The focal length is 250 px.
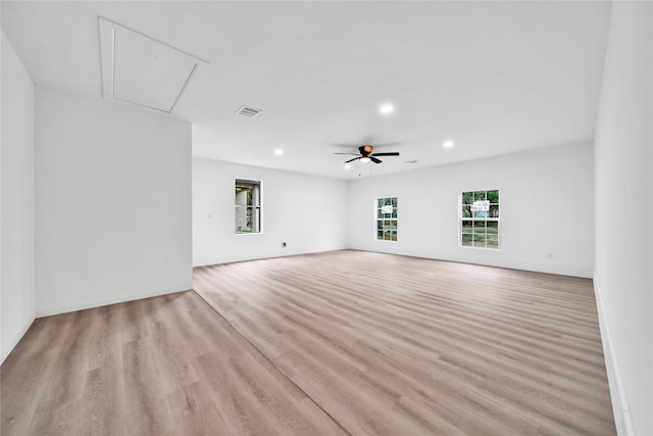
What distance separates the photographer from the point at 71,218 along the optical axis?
3047 millimetres

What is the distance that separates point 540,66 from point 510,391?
9.53ft

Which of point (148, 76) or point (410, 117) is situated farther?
point (410, 117)

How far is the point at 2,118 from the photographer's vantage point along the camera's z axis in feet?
6.79

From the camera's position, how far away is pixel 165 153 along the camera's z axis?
373cm

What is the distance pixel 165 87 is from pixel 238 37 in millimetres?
1390

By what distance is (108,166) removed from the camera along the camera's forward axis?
3297 mm

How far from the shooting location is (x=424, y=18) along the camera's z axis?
1.87 metres

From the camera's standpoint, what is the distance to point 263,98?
3119 millimetres

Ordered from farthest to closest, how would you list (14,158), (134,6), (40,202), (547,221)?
1. (547,221)
2. (40,202)
3. (14,158)
4. (134,6)

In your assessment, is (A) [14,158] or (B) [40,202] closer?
(A) [14,158]

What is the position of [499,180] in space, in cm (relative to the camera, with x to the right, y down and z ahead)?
(413, -90, 598)

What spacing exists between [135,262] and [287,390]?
3023 mm

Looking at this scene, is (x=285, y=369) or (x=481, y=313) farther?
(x=481, y=313)

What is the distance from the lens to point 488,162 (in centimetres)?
615

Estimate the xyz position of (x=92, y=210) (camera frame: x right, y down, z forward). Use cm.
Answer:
(-296, -9, 317)

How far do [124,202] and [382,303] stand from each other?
374 centimetres

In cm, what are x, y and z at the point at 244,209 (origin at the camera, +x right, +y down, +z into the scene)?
(-245, -24, 748)

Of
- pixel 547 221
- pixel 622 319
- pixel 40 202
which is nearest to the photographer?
pixel 622 319

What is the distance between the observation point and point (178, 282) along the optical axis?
3848 millimetres

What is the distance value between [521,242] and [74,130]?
811cm

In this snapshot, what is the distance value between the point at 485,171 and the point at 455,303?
13.9 feet

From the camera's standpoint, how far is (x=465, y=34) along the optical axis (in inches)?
79.7
